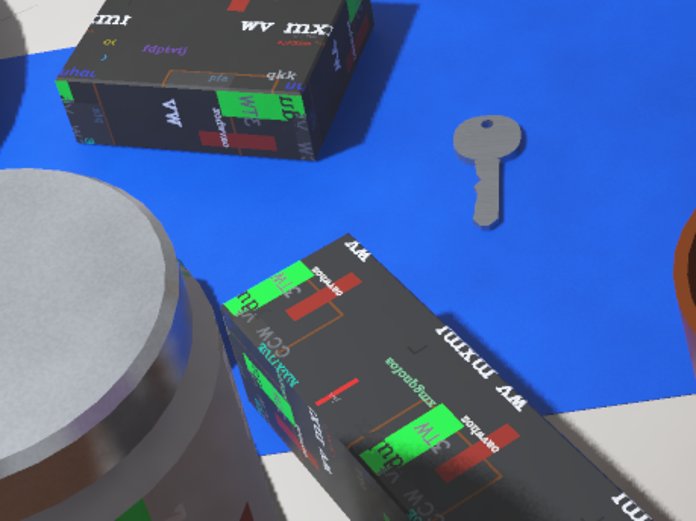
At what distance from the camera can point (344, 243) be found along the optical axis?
0.392 meters

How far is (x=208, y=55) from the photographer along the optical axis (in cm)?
48.0

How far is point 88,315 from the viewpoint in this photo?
0.249 metres

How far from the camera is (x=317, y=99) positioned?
47.4 cm

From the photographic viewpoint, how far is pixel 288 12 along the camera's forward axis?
0.490m

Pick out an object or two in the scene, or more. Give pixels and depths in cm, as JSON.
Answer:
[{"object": "box", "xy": [220, 55], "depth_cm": 47.9}, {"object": "key", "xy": [487, 159], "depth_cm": 46.3}, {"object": "jar", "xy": [23, 435], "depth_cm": 23.2}]

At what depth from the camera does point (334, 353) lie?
0.365 m

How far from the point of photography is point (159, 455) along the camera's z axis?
24.8cm
